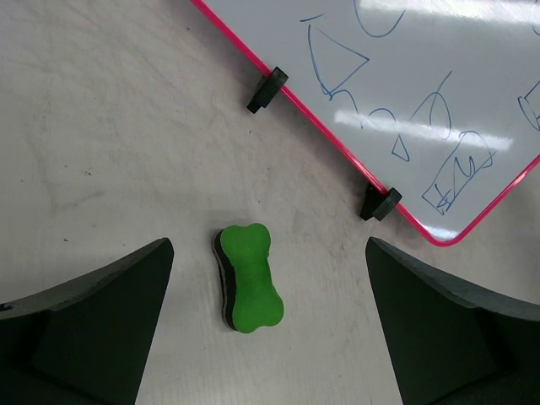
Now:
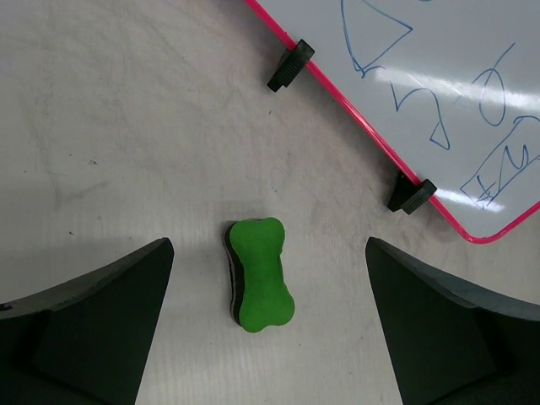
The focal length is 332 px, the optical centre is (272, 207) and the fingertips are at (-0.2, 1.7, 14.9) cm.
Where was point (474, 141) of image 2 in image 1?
[429, 153]
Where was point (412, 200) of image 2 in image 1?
[381, 207]
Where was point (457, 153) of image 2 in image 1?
[416, 164]
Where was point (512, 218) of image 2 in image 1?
[468, 221]
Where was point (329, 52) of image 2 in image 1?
[300, 78]
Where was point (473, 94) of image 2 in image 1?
[424, 113]
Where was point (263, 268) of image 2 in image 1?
[253, 270]
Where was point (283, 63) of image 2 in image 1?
[260, 88]
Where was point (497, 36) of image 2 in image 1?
[437, 66]
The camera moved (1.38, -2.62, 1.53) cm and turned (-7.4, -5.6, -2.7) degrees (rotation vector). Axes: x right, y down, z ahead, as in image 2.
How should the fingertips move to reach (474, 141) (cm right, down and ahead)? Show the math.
Same point in image 1: (429, 153)
Lens distortion: small
Without the rotation = (429, 153) rotated by (7.4, 5.6, 2.7) degrees = (480, 112)
Disparity in y = 112 − 141 = -29 px
Pixels from centre = 112 − 207 = -95 px
Depth = (focal length × move down − pixels from centre × move ahead) ÷ disparity = (332 × (-2.62) − (-95) × 1.53) ÷ (-29) = (-869.84 − (-145.35)) ÷ (-29) = -724.49 ÷ (-29) = 25.0 cm
Right of the camera ≈ 15.4 cm
Down from the camera ≈ -5.1 cm
From the fingertips = (right, down, depth) − fingertips = (15.4, -5.1, 25.0) − (-0.2, 1.7, 14.9) = (15.6, -6.8, 10.1) cm
If I closed now, would that point be between the fingertips? no
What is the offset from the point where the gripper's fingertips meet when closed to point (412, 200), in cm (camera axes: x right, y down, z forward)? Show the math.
Same point in image 1: (381, 207)
Lens distortion: small
Without the rotation = (381, 207) rotated by (7.4, 5.6, 2.7) degrees = (420, 169)
Disparity in y = 169 − 200 = -31 px
Pixels from centre = 169 − 207 = -38 px
Depth = (focal length × move down − pixels from centre × move ahead) ÷ disparity = (332 × (-2.62) − (-38) × 1.53) ÷ (-31) = (-869.84 − (-58.14)) ÷ (-31) = -811.7 ÷ (-31) = 26.2 cm
Right of the camera = (x − centre x) × depth ÷ focal length = (412 − 272) × 26.2 ÷ 332 = 11.0 cm
Down from the camera = (y − centre y) × depth ÷ focal length = (200 − 207) × 26.2 ÷ 332 = -0.6 cm
From the fingertips = (right, down, depth) − fingertips = (11.0, -0.6, 26.2) − (-0.2, 1.7, 14.9) = (11.2, -2.3, 11.3) cm
If I closed now, would that point be between the fingertips? no
